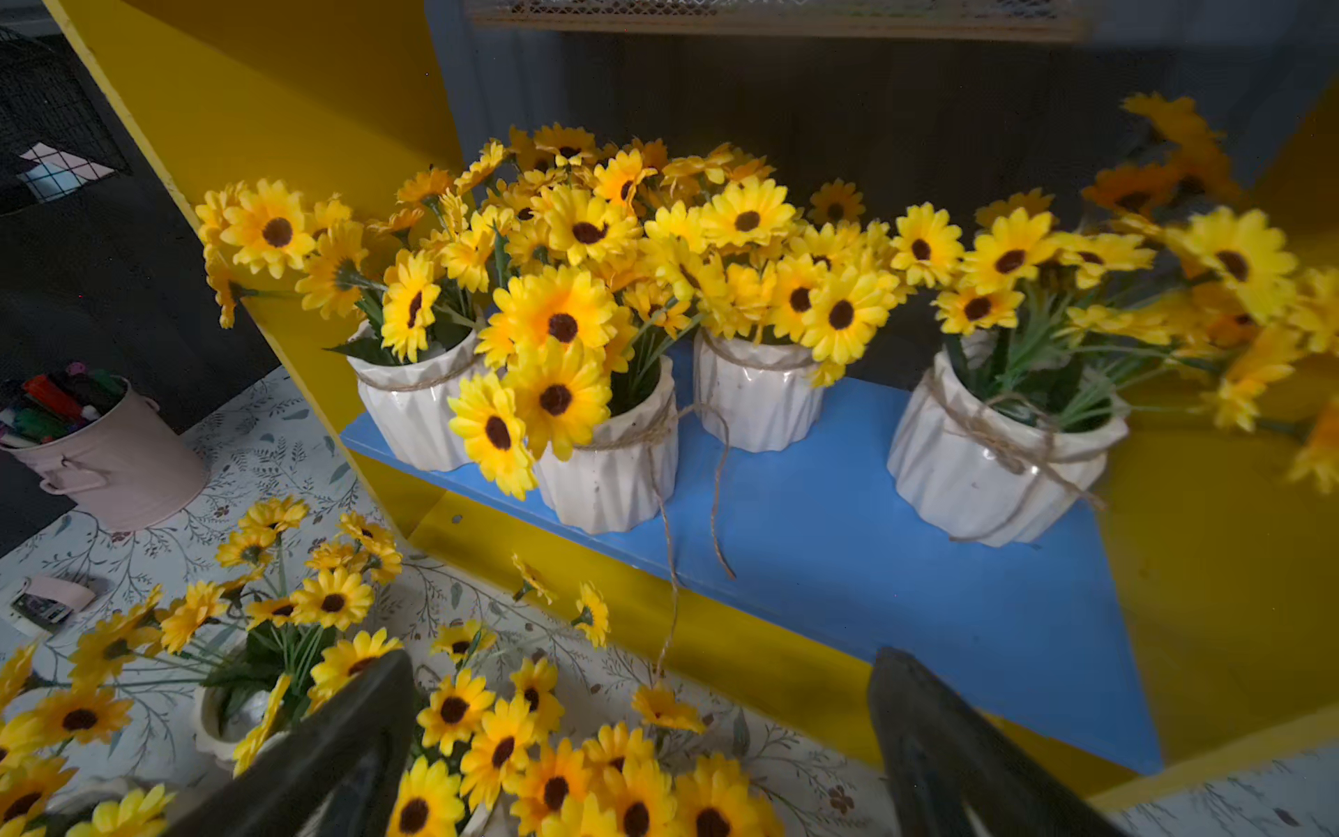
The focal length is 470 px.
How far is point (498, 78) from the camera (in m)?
0.50
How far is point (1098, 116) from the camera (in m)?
0.34
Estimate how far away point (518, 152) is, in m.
0.30
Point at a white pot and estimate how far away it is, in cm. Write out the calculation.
Pixel: (769, 402)
Edge pixels: (694, 387), (821, 405)
Span in the image = sqrt((821 - 694)^2 + (405 - 387)^2) = 128 px
Real span ≈ 8.5 cm
Depth = focal length * real span / span in the image = 470 * 8.5 / 128 = 31.2 cm
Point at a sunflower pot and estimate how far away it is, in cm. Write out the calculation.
Pixel: (597, 489)
Edge pixels: (558, 517), (676, 421)
Span in the image = sqrt((676 - 558)^2 + (517 - 421)^2) = 152 px
Real span ≈ 9.0 cm
Depth = focal length * real span / span in the image = 470 * 9.0 / 152 = 27.8 cm
